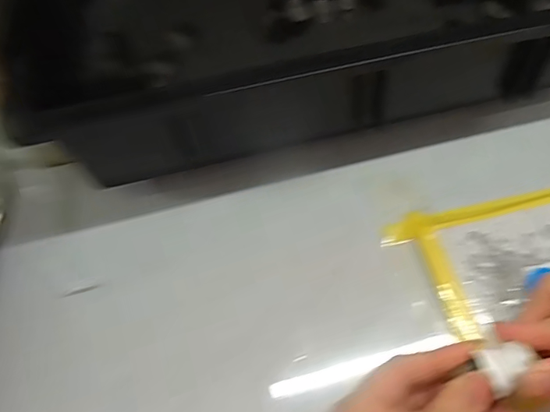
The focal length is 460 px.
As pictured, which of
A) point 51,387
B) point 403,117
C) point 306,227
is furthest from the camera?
point 403,117

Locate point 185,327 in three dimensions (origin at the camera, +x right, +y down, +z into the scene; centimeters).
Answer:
(-5.4, 7.5, 31.0)

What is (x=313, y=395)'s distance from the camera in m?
0.298

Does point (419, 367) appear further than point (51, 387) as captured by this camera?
No

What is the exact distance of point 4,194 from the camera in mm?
364

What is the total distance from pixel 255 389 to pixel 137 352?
0.076 m

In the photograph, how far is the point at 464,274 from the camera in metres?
0.305

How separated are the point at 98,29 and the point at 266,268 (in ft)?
0.856

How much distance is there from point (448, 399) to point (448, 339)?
0.265 feet

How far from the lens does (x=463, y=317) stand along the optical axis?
291 millimetres

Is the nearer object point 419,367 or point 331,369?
point 419,367

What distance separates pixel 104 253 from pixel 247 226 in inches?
3.82

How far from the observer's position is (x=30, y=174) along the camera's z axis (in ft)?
1.236

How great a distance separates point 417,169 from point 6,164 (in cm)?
31.5

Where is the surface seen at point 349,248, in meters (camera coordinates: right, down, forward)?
(0.055, 0.029, 0.329)

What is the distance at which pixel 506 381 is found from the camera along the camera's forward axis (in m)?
0.216

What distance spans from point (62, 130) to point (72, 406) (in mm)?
160

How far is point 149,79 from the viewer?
1.235 feet

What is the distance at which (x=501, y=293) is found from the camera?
296 mm

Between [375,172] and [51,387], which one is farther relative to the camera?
[375,172]

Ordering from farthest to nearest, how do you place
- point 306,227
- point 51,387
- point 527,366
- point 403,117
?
point 403,117, point 306,227, point 51,387, point 527,366

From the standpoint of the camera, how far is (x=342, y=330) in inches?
12.30

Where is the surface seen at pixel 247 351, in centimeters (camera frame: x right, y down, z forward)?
(-1.5, 9.1, 30.9)
